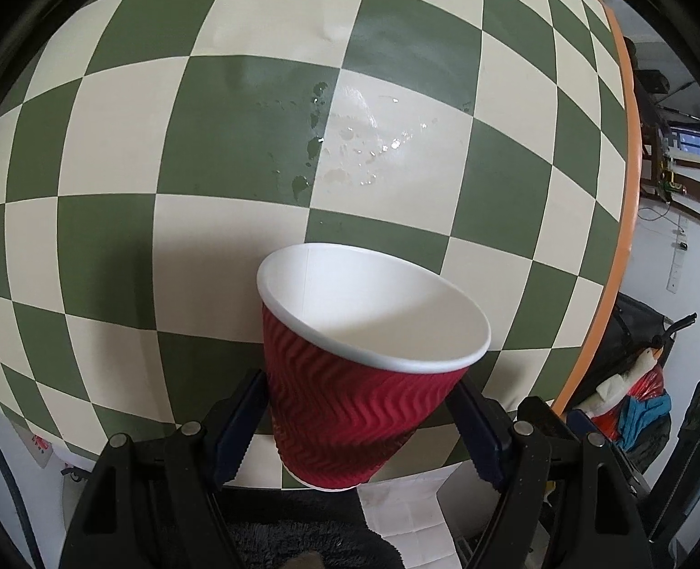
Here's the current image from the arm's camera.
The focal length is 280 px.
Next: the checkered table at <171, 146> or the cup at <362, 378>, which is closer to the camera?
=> The cup is in front.
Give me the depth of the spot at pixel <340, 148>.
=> Estimated at 125 mm.
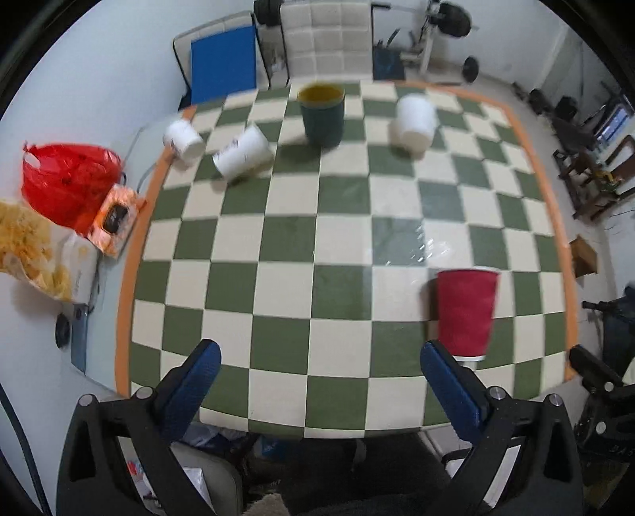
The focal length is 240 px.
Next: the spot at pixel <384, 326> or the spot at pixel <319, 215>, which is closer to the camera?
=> The spot at pixel <384, 326> is in front.
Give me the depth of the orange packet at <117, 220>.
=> Estimated at 350 mm.
